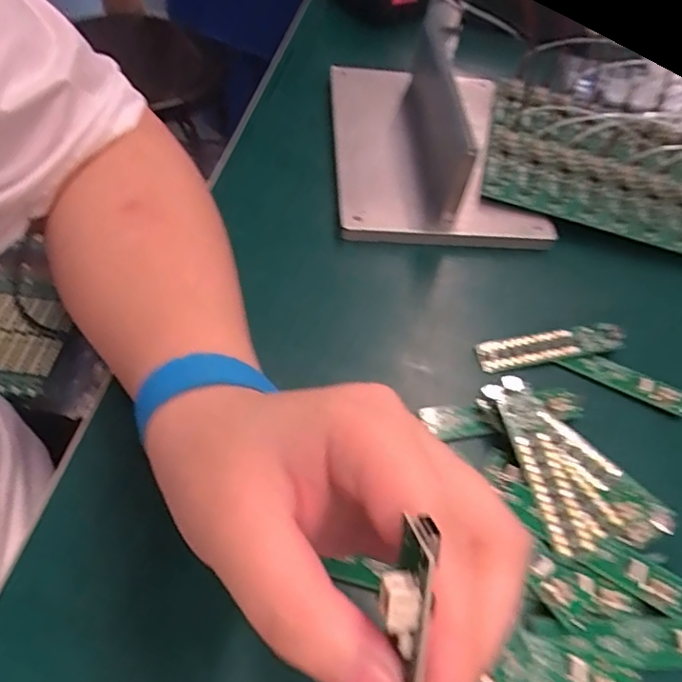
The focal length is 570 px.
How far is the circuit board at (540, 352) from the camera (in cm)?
31.4
